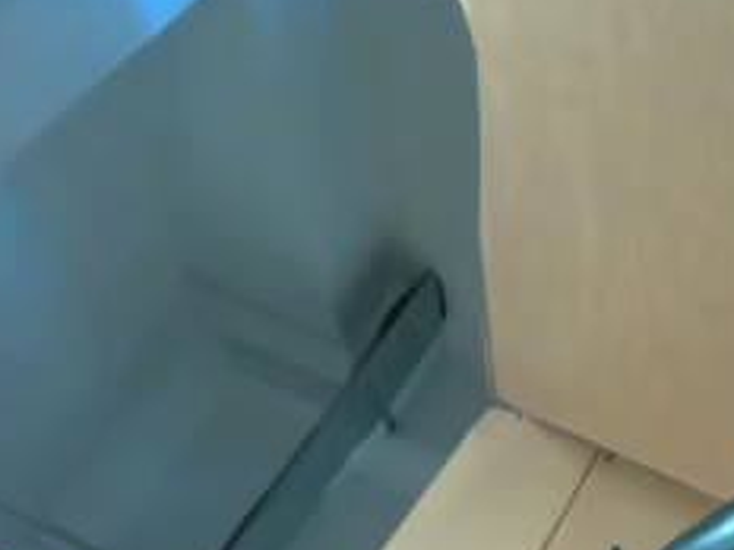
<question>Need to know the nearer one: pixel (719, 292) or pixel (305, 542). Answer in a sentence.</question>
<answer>Pixel (719, 292) is closest.</answer>
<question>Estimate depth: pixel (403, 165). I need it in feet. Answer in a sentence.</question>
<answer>That's 13.7 ft.</answer>
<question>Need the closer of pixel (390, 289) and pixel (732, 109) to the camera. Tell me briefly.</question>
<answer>Should be pixel (732, 109).</answer>
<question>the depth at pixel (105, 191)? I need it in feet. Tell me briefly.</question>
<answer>About 11.8 ft.</answer>
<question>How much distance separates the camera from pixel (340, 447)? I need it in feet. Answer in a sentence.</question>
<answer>I'd say 14.9 ft.</answer>
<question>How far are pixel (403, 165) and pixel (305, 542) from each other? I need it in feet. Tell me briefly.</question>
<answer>Around 5.5 ft, point to point.</answer>
